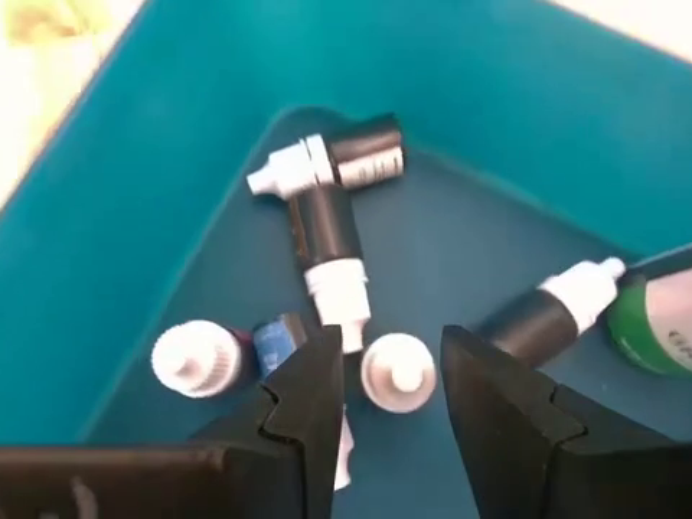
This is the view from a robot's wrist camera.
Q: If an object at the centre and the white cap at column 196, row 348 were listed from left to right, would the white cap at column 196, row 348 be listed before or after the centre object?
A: before
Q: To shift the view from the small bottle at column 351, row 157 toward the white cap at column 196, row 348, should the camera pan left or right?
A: left
